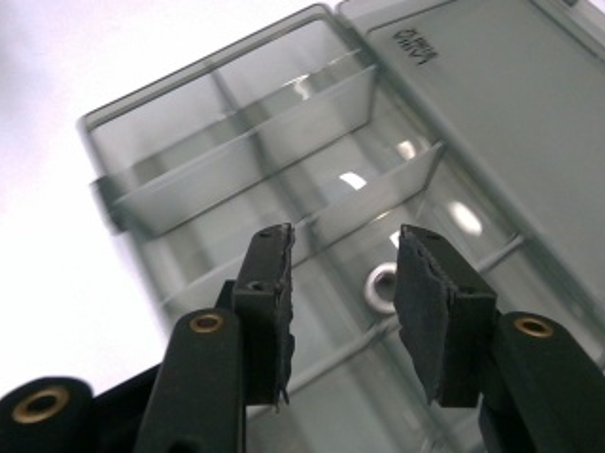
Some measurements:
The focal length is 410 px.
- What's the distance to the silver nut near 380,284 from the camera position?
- roughly 18 cm
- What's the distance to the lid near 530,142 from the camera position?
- roughly 21 cm
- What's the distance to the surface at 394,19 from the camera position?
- roughly 24 cm
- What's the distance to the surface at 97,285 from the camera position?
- roughly 20 cm
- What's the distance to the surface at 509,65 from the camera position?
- roughly 23 cm
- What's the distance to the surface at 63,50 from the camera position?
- roughly 26 cm
